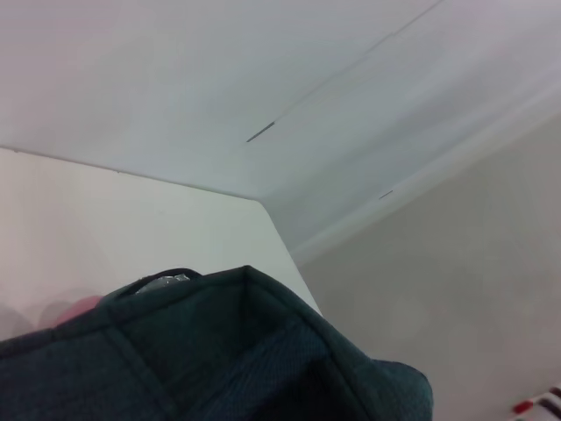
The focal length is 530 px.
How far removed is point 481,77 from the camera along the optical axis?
2.782 ft

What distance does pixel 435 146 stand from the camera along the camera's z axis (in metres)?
1.099

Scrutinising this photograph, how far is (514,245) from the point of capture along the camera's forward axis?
1.441 m

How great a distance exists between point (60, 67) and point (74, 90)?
3.3cm

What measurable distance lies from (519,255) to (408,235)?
0.952ft

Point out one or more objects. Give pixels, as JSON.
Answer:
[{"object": "peach", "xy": [79, 310]}]

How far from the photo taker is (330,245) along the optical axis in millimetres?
1536

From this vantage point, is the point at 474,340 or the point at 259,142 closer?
the point at 259,142

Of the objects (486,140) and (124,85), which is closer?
(124,85)

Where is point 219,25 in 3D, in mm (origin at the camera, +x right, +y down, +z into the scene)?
(-45, -152, 437)

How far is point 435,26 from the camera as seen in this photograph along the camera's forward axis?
2.019ft

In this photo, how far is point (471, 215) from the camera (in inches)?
57.97

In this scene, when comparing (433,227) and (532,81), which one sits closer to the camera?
(532,81)

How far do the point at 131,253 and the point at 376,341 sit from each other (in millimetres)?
1156

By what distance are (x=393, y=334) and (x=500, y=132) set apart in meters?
0.631

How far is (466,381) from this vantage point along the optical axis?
1.481m

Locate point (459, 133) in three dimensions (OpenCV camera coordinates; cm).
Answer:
(37.8, -16.2, 109.9)

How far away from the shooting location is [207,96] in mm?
527
